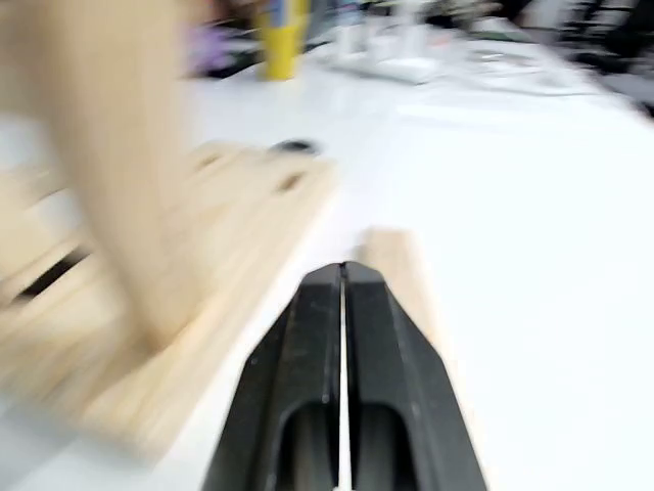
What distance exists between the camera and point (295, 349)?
0.207ft

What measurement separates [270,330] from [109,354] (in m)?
0.126

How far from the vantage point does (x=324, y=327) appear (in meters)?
0.066

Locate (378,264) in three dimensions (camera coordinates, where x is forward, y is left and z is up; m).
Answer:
(0.219, -0.034, -0.002)

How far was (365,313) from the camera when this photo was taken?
0.225 feet

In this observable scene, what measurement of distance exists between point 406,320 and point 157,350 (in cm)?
13.6

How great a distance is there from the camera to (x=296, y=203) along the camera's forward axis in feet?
0.877

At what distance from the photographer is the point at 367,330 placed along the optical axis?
0.214 ft

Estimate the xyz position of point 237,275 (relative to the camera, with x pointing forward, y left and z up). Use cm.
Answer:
(20.1, 6.1, -1.0)

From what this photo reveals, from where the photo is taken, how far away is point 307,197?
0.275 meters

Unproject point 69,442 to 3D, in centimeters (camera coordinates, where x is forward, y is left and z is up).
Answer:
(13.9, 11.9, -8.2)

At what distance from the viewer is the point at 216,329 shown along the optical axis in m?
0.170

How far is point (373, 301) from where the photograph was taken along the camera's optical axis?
72 millimetres

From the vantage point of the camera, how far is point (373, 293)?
7.4 centimetres

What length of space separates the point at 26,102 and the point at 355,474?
0.125 m
